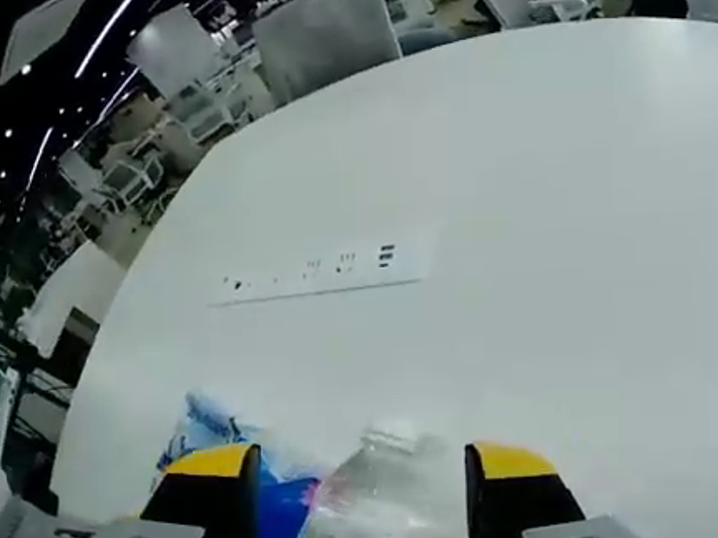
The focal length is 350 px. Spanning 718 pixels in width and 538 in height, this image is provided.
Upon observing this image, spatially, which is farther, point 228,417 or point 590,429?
point 228,417

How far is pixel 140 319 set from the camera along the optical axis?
54.1cm

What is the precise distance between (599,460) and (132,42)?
5.789m

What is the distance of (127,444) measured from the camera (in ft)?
1.181

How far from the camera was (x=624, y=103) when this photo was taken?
30.3 cm

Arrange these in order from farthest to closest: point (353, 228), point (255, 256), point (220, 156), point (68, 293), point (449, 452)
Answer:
point (68, 293) > point (220, 156) > point (255, 256) > point (353, 228) > point (449, 452)

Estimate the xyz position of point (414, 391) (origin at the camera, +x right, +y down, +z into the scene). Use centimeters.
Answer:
(4.0, 8.6, 23.8)

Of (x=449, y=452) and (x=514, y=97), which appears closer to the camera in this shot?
(x=449, y=452)

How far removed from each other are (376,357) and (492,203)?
0.579 feet

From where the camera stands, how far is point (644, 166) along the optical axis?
0.245m

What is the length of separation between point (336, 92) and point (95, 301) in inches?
75.56

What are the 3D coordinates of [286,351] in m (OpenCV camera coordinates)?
(-0.068, 0.077, 0.322)

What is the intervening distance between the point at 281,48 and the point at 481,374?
40.61 inches

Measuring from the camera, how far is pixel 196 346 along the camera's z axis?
0.400 m

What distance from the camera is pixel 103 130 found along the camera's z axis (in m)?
4.082

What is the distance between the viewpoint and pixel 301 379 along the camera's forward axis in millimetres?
293

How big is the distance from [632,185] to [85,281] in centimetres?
237.7

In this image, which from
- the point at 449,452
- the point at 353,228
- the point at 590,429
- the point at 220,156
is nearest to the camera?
the point at 590,429

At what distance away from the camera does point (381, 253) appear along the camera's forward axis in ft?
1.111

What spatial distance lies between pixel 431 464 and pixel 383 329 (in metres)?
0.117

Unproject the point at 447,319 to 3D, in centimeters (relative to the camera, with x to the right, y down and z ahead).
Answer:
(6.8, 3.8, 26.1)

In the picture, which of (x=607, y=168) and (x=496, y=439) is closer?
(x=496, y=439)

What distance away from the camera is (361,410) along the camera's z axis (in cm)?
24.8
